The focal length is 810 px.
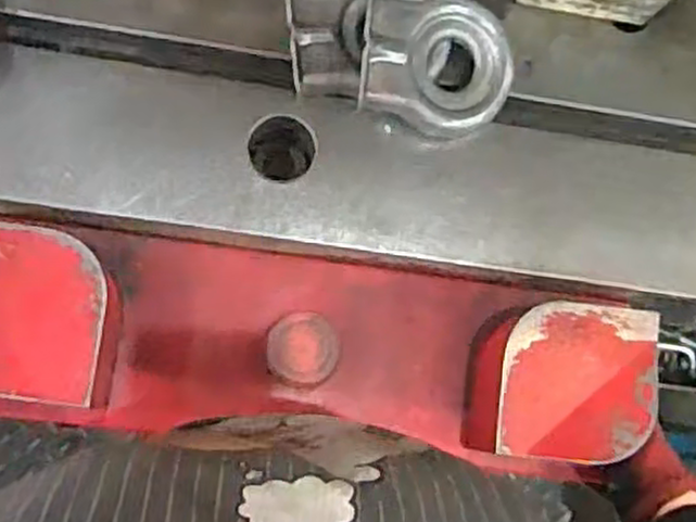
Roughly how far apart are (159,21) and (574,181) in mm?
350

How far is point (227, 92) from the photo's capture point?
25.05 inches

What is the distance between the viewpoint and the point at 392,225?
2.096ft

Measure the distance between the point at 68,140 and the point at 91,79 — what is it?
5.3 cm

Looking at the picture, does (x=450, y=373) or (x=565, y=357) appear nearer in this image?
(x=565, y=357)

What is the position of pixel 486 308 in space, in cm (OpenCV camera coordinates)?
(11.6, 4.1, 67.5)

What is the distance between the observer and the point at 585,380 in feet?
1.968

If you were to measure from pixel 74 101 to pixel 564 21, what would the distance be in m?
0.394

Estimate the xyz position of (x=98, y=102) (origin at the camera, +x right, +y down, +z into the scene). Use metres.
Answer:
(-0.189, -0.119, 0.625)

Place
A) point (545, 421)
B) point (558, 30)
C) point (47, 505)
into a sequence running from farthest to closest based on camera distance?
1. point (558, 30)
2. point (545, 421)
3. point (47, 505)

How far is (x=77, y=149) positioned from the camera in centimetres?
61.0

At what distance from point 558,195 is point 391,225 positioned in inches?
5.51

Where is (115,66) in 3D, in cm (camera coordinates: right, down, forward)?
(-17.9, -14.9, 63.6)

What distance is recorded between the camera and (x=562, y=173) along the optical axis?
65.8 centimetres

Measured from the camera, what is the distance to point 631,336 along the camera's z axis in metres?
0.607

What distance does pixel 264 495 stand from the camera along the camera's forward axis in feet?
1.018

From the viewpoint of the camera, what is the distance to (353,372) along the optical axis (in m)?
0.639

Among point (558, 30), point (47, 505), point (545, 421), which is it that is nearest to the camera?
point (47, 505)

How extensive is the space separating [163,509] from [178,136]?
38.3 cm

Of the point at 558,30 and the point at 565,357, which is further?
the point at 558,30

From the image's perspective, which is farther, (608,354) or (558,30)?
(558,30)

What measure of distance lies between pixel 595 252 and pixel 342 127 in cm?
23.1

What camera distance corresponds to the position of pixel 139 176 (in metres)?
0.613
